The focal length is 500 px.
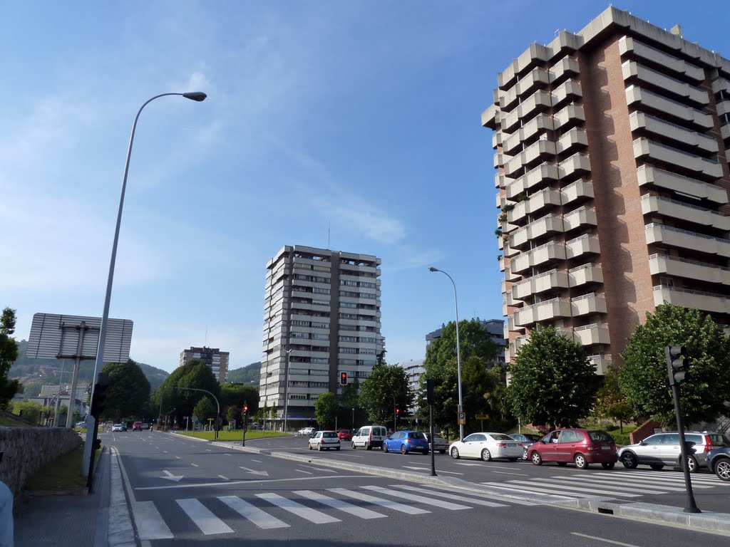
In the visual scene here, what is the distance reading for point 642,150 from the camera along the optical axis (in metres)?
40.9

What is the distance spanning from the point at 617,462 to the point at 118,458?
2539 centimetres

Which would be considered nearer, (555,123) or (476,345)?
(555,123)

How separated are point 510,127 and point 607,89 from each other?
9919mm

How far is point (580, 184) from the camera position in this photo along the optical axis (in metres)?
43.2

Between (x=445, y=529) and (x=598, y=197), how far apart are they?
4170cm

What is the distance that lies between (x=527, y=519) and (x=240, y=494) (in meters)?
7.07

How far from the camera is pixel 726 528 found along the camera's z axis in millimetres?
8117

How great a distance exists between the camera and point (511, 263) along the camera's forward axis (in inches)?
1996

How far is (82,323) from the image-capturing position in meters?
29.4

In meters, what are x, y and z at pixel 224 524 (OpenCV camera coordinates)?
(-2.46, 4.41, 8.81)

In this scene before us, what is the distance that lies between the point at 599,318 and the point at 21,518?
41.2 m

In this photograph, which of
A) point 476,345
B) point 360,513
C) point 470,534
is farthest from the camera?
point 476,345

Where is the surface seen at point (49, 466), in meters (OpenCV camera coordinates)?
(-11.36, 6.94, 18.06)

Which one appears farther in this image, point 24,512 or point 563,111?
point 563,111

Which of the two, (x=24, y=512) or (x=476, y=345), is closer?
(x=24, y=512)

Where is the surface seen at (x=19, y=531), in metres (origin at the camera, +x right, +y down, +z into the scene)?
(-5.72, 4.28, 8.31)

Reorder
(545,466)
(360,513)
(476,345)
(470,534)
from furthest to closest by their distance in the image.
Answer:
(476,345) → (545,466) → (360,513) → (470,534)

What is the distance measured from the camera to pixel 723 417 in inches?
1328

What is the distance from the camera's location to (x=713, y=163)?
4419cm

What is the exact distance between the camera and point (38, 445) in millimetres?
15094

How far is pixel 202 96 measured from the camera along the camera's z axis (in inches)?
695

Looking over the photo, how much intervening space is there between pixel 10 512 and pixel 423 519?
24.2ft
